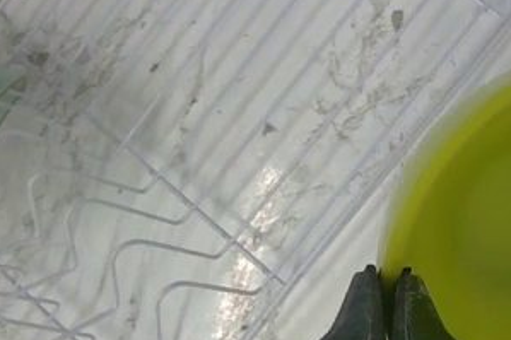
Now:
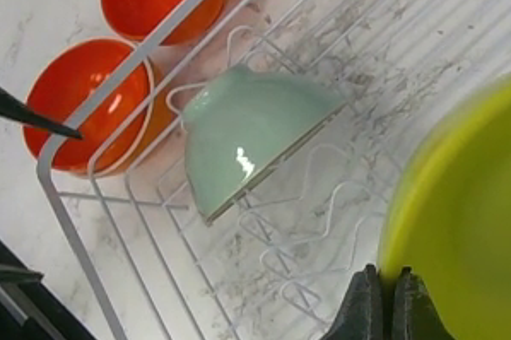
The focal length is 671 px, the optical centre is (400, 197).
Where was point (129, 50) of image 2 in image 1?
out of view
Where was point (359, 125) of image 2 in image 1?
[47, 111]
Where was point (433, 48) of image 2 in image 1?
[108, 7]
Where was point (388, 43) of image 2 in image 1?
[55, 11]
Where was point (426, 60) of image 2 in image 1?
[104, 22]
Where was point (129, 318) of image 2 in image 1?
out of view
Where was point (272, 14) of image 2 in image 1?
out of view
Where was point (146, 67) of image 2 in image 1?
out of view
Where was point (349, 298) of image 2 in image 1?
on the gripper
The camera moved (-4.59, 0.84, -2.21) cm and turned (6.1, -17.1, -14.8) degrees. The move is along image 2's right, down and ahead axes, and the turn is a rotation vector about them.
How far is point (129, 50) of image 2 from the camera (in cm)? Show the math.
Match in image 1: out of view, so can't triangulate
Estimated depth ≈ 53.0 cm
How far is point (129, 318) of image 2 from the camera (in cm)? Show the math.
Match in image 1: out of view, so can't triangulate
Estimated depth ≈ 55.2 cm
